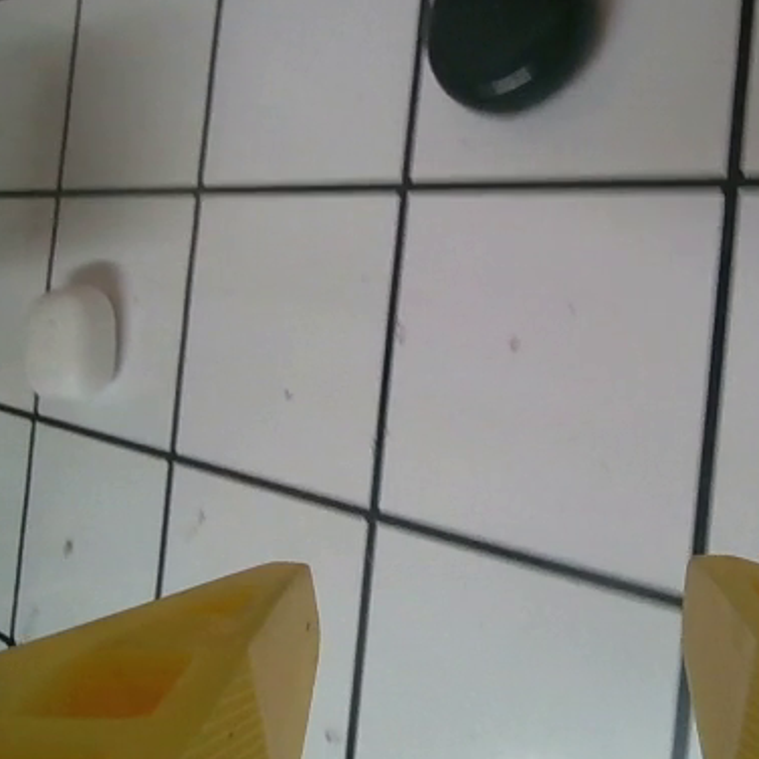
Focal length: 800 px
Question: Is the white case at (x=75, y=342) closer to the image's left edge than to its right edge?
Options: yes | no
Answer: yes

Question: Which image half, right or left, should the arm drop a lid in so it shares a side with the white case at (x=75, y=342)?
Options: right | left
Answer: left

